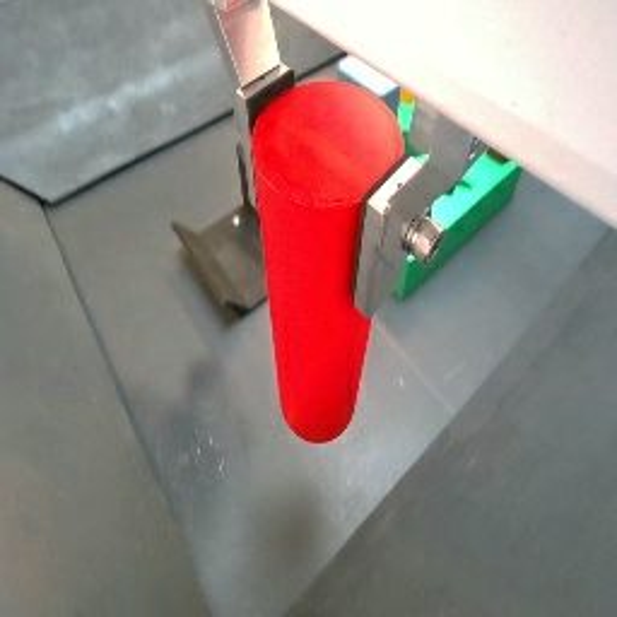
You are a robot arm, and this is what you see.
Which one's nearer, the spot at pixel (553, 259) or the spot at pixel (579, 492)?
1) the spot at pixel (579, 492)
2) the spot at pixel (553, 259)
1)

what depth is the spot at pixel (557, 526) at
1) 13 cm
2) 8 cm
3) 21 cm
3)

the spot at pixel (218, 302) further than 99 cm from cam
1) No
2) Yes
1)

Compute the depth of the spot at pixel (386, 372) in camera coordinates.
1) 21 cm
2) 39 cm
2)

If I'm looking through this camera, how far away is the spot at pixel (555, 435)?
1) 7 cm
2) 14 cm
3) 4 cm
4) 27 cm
4)

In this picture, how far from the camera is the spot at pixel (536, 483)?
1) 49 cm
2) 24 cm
2)

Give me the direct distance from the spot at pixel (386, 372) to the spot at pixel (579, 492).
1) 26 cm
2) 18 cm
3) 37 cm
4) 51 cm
2)

